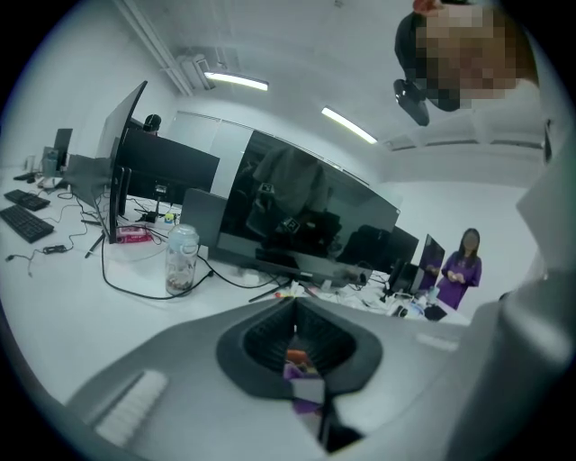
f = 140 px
Let me know the depth of the surface at (219, 176). -> 7.9 ft
Is the surface at (369, 167) set back farther from the camera than the surface at (253, 283)? -> yes
What's the as-the-crow-flies distance from the surface at (364, 147) to the surface at (369, 167)? -> 1.8 ft
Where along the depth axis is the surface at (364, 147), counting from the camera? -> 9.4 ft
Find the distance between the surface at (238, 204) and the camera. -> 1.1 ft
Report the depth value at the surface at (310, 129). -> 8.4 ft
camera to the surface at (210, 151) distance pls -> 7.5 ft
